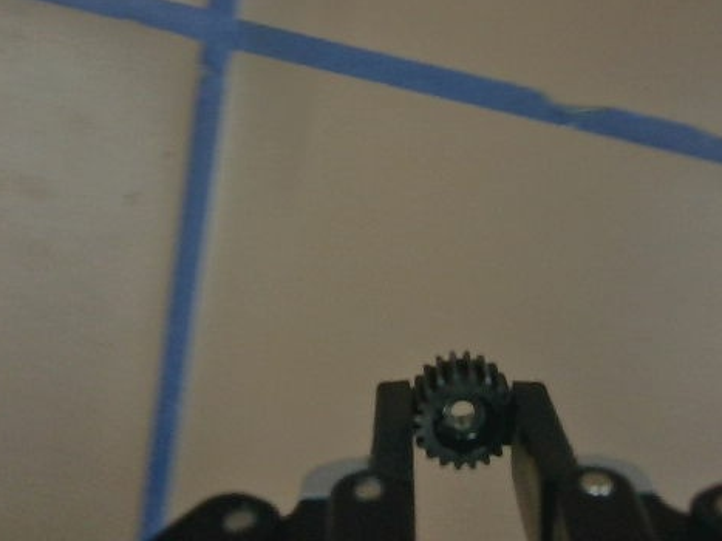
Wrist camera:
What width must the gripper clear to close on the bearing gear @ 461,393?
1.9 cm, roughly.
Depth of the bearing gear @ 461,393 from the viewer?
It's roughly 14.8 cm from the lens.
